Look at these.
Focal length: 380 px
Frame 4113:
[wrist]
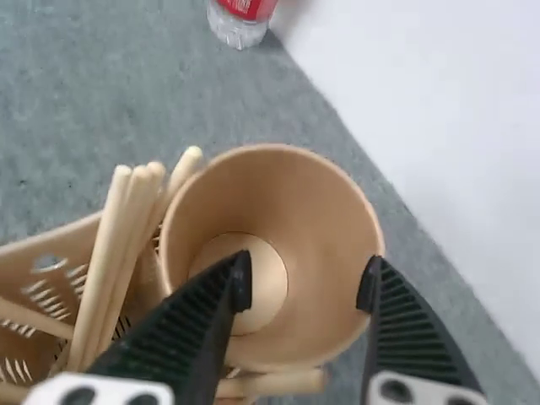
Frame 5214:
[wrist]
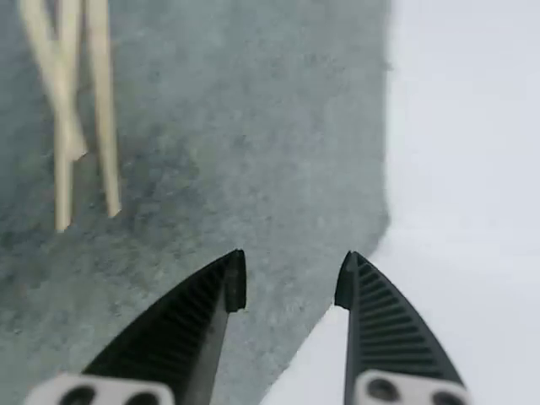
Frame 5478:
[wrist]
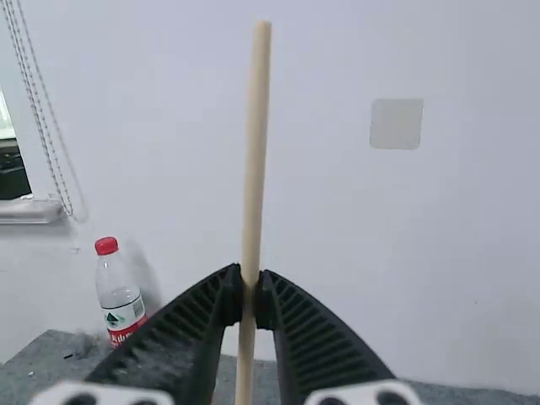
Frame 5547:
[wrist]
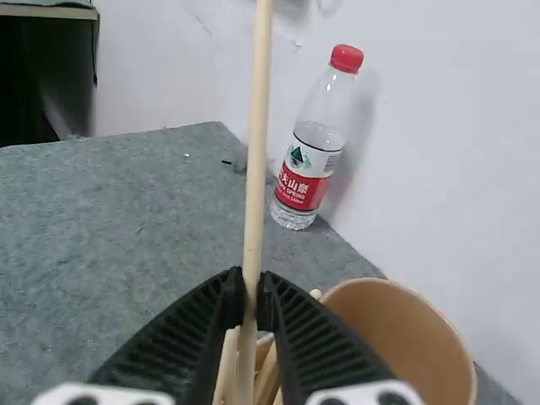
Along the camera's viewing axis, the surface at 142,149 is 547 millimetres out.
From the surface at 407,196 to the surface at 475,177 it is 73 millimetres.
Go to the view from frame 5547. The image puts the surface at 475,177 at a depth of 363 millimetres.
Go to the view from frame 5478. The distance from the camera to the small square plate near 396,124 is 427 millimetres.
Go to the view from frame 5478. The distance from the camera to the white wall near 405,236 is 471 millimetres.
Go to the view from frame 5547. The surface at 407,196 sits 419 millimetres from the camera.
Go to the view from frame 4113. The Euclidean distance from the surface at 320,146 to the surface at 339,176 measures 209 millimetres.
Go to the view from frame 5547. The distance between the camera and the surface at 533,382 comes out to 369 millimetres.
